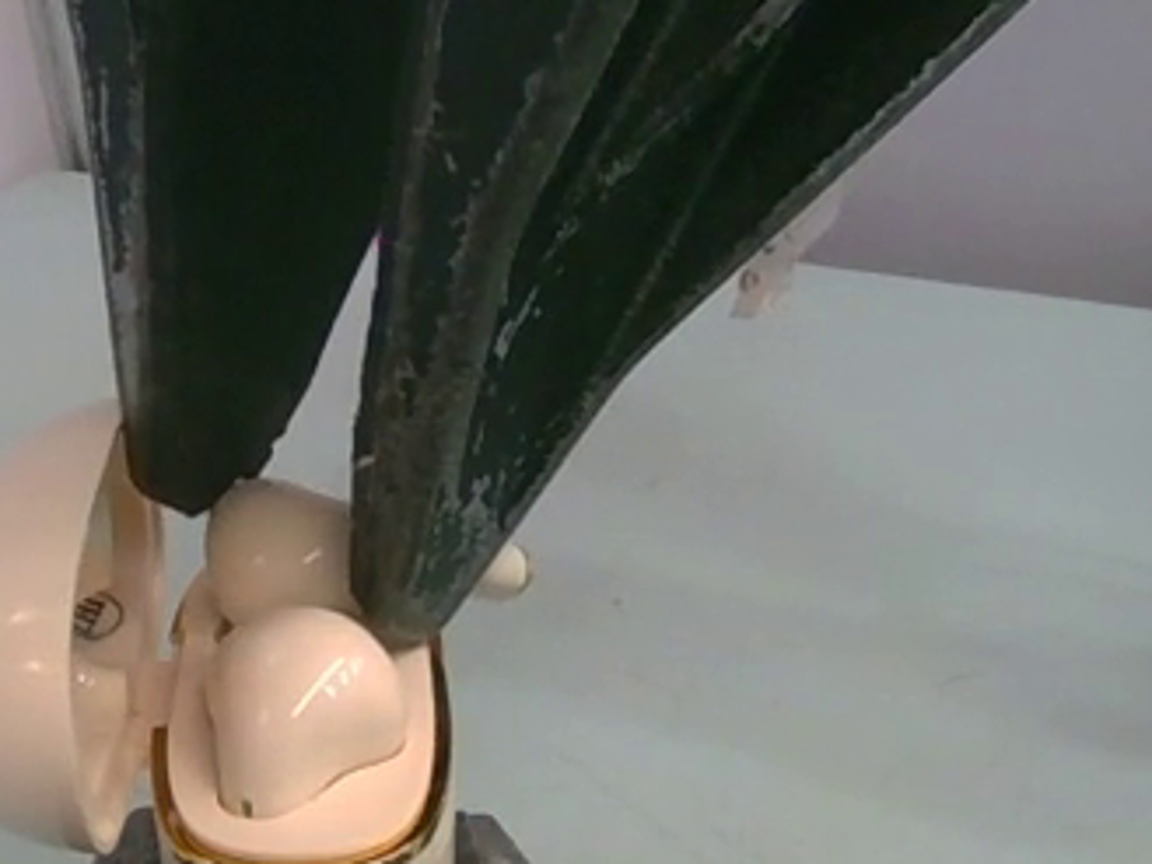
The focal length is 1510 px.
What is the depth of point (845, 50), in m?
0.112
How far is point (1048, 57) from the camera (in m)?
0.642
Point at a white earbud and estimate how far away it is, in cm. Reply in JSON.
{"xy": [306, 690], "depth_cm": 10.9}
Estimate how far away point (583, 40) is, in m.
0.082
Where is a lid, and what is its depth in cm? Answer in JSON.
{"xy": [40, 620], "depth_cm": 10.2}
